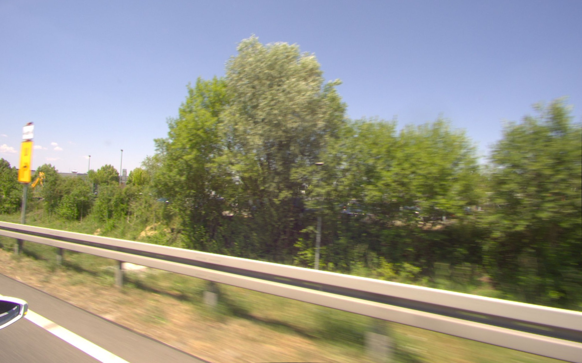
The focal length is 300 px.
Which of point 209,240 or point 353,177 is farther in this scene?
point 209,240

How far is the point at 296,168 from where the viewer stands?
14.6m

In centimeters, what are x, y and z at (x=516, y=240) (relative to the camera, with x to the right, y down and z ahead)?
(975, 225, 1290)

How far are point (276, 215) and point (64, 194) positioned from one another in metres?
25.7

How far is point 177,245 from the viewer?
19.5 m

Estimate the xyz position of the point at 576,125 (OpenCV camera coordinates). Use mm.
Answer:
(8491, -1757, 8851)

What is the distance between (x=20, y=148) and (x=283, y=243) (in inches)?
511

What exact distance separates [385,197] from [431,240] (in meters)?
2.92

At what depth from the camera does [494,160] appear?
37.0 ft

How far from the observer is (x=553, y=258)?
9983 millimetres

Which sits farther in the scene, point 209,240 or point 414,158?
point 209,240

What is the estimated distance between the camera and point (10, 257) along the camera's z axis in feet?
21.1

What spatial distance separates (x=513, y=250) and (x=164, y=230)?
19731 millimetres

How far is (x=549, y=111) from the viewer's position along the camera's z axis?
9.68m

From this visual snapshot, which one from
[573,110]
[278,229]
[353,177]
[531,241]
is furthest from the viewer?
[278,229]

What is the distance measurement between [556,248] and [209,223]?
62.0 feet

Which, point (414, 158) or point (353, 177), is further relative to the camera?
point (353, 177)

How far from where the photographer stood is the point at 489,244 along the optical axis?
11.8 m

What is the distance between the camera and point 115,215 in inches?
954

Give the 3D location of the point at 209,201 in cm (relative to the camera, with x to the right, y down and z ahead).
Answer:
(-548, 89, 1993)

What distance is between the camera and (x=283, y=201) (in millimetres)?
15592

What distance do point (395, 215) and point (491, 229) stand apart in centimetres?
361

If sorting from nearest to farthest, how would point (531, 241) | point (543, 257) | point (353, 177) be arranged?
point (543, 257) → point (531, 241) → point (353, 177)
